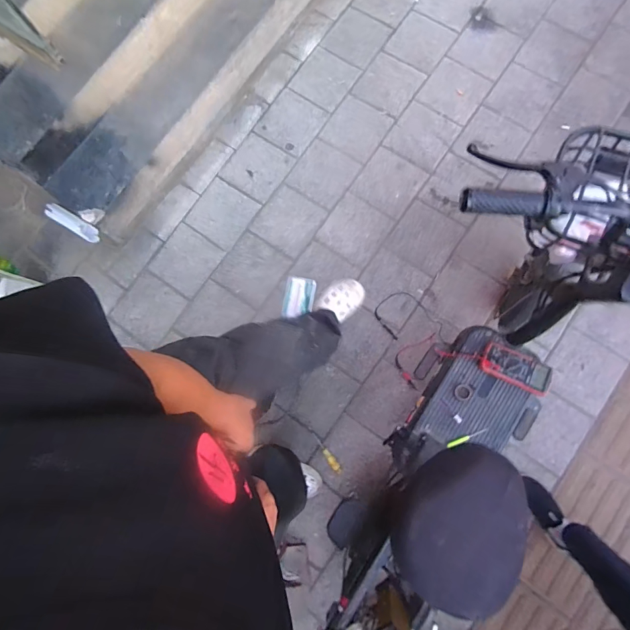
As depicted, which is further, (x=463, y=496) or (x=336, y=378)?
(x=336, y=378)

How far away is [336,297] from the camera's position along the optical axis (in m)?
1.151

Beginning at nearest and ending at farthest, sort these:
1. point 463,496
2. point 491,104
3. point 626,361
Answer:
point 463,496, point 626,361, point 491,104

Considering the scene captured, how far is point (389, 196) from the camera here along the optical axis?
1383 mm

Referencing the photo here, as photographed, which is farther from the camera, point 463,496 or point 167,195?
point 167,195

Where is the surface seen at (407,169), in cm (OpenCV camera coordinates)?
(34.5, -54.0, 139.3)

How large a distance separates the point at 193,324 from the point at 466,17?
5.333 feet

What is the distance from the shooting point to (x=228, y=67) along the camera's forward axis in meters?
1.317

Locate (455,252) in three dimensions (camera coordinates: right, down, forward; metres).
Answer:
(0.505, -0.225, 1.346)

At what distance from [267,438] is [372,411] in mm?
393

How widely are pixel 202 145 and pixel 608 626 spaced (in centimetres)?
229.0

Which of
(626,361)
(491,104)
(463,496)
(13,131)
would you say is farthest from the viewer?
(491,104)

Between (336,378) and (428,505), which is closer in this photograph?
(428,505)

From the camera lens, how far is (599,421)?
1.302 metres

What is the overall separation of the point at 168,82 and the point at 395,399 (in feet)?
4.392

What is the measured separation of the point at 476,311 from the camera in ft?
4.306

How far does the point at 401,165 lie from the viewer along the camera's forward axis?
1396mm

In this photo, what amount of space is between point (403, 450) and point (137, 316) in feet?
3.363

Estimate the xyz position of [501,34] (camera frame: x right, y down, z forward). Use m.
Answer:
(0.748, -1.124, 1.500)

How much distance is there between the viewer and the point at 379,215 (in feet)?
4.513

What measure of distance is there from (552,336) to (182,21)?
1690mm

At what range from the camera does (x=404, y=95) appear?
1.451 metres

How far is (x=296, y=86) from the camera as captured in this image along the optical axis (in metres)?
1.452
